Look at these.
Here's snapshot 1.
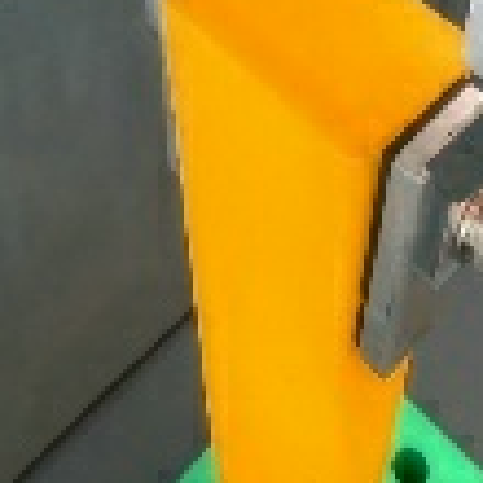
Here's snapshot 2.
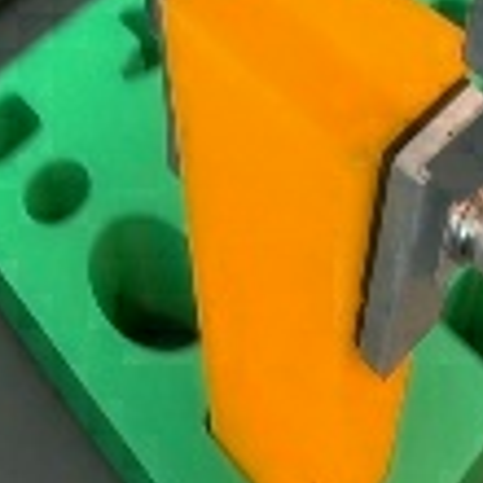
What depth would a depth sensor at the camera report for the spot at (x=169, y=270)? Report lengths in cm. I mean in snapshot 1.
It's 51.1 cm away.
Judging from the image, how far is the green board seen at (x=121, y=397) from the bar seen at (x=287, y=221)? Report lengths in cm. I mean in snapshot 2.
approx 11.8 cm
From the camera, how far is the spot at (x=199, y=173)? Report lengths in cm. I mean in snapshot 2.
About 14.4 cm.
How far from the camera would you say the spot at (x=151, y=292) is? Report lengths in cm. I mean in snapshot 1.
About 50.2 cm from the camera.
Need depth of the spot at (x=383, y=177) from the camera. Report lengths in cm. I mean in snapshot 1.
Roughly 11.7 cm from the viewpoint.
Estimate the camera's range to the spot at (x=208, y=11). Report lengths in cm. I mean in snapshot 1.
Its depth is about 13.1 cm.
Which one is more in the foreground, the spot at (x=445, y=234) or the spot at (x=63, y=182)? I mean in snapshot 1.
Pretty sure it's the spot at (x=445, y=234).
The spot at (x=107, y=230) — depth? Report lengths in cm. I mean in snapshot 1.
The depth is 48.6 cm.
